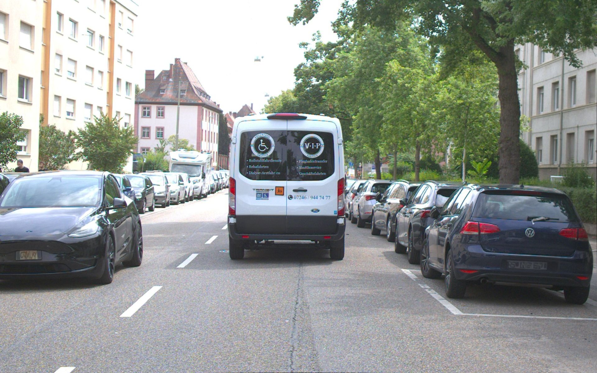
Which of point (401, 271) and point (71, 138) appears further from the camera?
point (71, 138)

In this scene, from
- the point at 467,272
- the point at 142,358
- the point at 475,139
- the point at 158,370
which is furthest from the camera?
the point at 475,139

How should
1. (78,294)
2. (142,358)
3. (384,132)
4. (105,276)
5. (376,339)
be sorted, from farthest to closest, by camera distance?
(384,132) > (105,276) > (78,294) > (376,339) > (142,358)

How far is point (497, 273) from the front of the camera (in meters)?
12.6

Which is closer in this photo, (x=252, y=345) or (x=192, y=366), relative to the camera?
(x=192, y=366)

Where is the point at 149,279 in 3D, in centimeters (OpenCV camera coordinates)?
(-210, 137, 1522)

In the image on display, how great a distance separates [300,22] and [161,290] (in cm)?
1936

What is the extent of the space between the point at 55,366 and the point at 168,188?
38.8 m

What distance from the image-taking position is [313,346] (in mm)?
9420

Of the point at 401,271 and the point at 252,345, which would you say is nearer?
the point at 252,345

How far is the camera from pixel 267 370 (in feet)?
27.8

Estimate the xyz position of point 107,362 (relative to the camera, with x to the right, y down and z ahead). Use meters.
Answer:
(-1.54, 1.45, 8.64)

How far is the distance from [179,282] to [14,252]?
231 centimetres

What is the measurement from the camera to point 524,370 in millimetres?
8640

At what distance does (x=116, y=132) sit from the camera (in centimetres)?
7145

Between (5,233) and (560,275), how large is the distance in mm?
7553

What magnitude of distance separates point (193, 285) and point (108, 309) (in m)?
2.45

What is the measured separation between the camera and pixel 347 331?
33.9 feet

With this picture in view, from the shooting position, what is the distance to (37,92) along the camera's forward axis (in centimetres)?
5704

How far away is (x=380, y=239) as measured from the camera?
83.3 feet

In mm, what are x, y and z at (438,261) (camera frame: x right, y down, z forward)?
(2084, 1147, 15596)

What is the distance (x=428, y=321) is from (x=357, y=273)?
15.7ft

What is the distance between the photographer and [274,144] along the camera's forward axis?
1713cm
